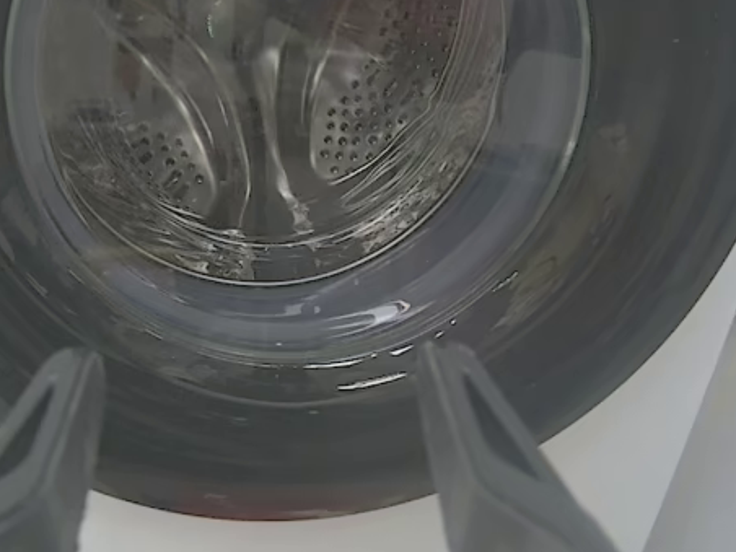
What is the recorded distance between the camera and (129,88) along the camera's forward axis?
0.440 metres

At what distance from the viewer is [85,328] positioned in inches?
17.24

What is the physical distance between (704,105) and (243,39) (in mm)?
245

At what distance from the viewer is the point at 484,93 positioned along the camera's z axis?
0.476 m

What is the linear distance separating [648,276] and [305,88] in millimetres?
223

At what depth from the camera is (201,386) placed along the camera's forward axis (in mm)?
467

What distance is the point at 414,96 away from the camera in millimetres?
481

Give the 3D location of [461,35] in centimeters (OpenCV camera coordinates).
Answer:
(5.0, -13.3, 45.7)

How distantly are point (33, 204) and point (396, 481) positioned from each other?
0.881 ft

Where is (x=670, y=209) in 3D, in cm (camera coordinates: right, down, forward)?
(16.2, -3.5, 45.2)

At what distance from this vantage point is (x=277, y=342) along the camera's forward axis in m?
0.496

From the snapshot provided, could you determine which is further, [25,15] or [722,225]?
[722,225]

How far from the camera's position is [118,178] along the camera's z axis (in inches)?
18.01

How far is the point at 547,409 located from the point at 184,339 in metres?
0.224

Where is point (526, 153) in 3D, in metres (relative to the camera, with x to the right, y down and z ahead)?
(0.092, -0.071, 0.487)

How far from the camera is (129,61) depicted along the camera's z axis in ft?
1.422

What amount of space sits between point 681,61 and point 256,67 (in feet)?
0.733

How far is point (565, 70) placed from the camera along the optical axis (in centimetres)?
44.3

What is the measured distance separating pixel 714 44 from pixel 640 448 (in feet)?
0.986
